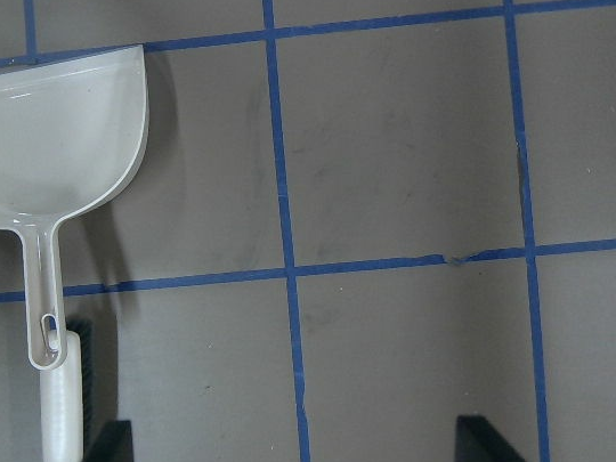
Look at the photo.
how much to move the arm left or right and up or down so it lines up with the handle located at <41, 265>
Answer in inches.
8.0 left / 0.2 up

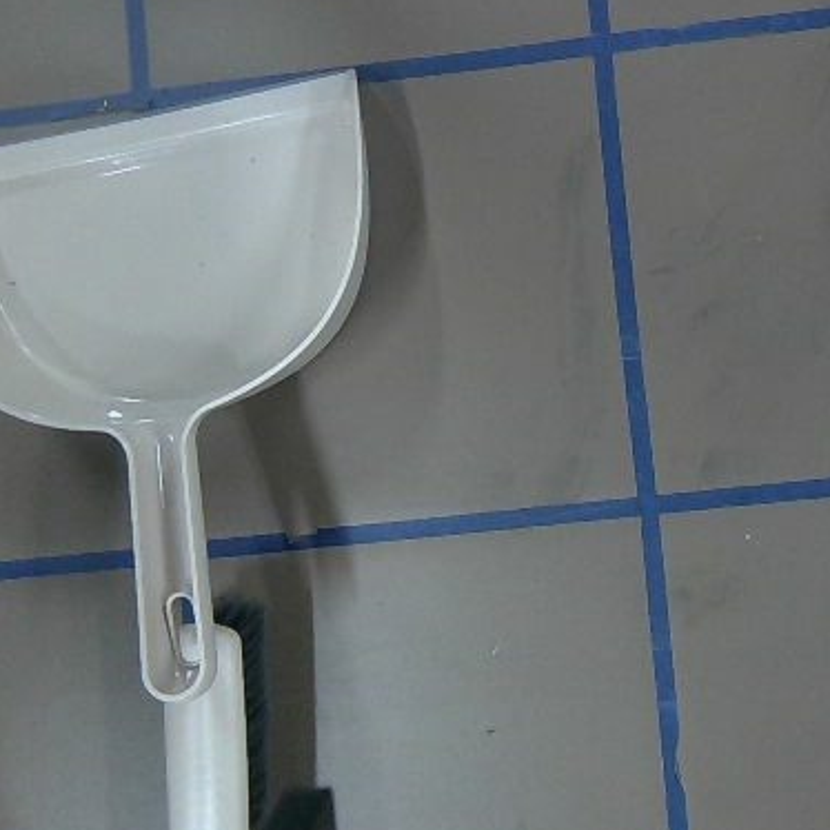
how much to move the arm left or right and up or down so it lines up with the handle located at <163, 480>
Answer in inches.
7.9 left / 0.3 up

